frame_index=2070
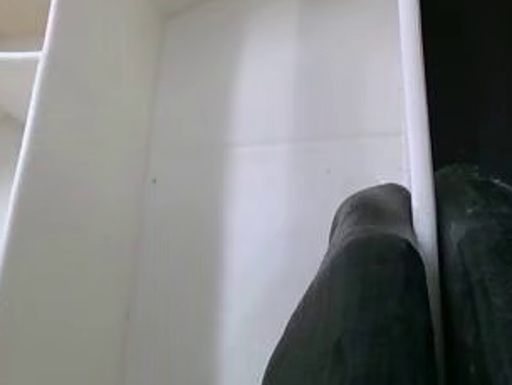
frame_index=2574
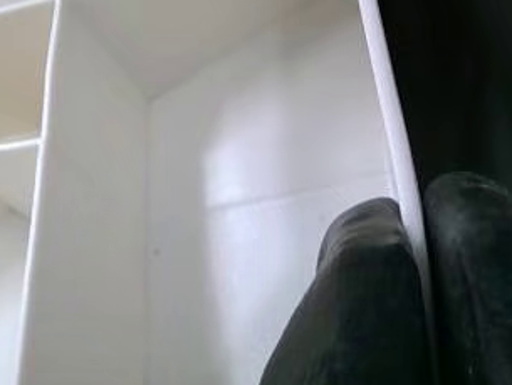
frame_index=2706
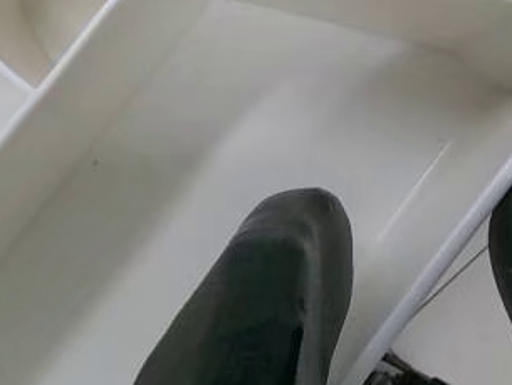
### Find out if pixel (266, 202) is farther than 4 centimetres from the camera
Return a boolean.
True

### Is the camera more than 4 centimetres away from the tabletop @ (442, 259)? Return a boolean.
True

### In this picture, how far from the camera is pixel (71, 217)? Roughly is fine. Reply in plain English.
It's roughly 13 centimetres from the lens.

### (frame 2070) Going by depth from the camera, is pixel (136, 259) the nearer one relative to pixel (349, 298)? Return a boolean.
False

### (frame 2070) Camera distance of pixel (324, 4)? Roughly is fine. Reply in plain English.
Pixel (324, 4) sits about 16 centimetres away.

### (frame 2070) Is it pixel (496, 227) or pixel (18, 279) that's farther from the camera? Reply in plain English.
Pixel (18, 279) is deeper.

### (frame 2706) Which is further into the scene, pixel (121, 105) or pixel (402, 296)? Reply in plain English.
Pixel (121, 105) is farther.

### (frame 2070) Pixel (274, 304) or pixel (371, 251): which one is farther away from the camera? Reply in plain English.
My answer is pixel (274, 304).

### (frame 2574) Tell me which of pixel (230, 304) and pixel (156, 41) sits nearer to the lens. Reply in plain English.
Pixel (230, 304) is closest.

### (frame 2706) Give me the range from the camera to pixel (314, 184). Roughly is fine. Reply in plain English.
Looks like 13 centimetres.

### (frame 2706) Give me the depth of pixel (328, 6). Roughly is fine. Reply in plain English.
About 12 centimetres from the camera.

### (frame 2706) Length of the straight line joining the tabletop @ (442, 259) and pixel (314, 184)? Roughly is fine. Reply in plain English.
I'd say 4 centimetres.

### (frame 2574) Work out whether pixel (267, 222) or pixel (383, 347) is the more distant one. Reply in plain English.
Looks like pixel (267, 222).

